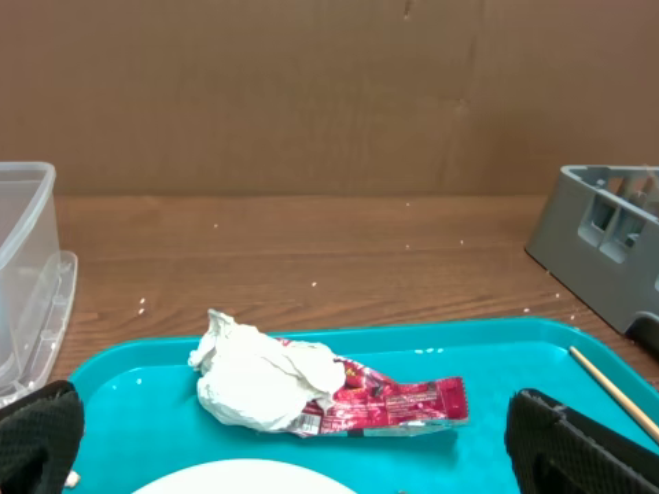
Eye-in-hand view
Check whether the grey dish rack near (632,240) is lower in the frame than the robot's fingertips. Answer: No.
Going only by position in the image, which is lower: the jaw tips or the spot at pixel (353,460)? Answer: The spot at pixel (353,460) is lower in the image.
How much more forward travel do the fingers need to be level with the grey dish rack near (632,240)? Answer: Around 0.298 m to go.
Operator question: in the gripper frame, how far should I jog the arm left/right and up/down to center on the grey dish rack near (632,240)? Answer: Move the gripper 0.308 m to the right and 0.100 m down.
